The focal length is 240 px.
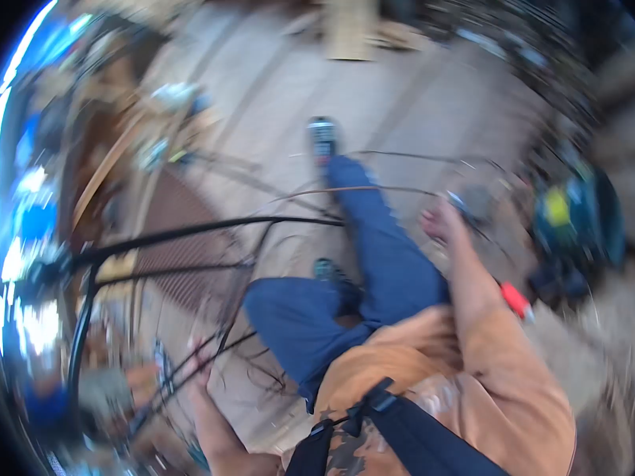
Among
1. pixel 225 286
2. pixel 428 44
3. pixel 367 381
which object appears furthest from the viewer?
pixel 428 44

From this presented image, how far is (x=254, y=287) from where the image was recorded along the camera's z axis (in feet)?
1.69

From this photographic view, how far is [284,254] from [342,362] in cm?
65.2

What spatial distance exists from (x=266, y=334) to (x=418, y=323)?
1.072 ft

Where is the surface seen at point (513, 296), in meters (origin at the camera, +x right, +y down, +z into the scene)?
(0.613, 0.181, 0.564)

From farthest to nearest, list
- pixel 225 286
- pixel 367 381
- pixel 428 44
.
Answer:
pixel 428 44, pixel 225 286, pixel 367 381

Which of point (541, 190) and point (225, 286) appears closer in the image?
point (225, 286)

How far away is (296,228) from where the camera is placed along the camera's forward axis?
3.100 feet

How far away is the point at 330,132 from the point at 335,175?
21.0 centimetres

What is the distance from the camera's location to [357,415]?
24.7 cm

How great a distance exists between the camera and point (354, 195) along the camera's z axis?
2.023 ft

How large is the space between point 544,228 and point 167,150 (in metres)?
1.57

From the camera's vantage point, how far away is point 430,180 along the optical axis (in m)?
0.74

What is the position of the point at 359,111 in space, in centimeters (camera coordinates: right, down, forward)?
(14.3, -45.4, 78.1)

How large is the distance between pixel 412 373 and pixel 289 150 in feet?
2.73

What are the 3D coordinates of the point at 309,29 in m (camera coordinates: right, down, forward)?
(-0.055, -0.918, 0.780)

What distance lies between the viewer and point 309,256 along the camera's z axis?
92.5 cm

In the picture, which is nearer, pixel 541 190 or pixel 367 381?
pixel 367 381

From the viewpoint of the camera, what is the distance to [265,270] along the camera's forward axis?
3.371 feet

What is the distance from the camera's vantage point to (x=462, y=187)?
2.358 ft

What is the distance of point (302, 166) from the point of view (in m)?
0.85

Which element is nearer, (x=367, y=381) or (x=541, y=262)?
(x=367, y=381)

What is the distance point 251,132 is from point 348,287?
77.7 centimetres
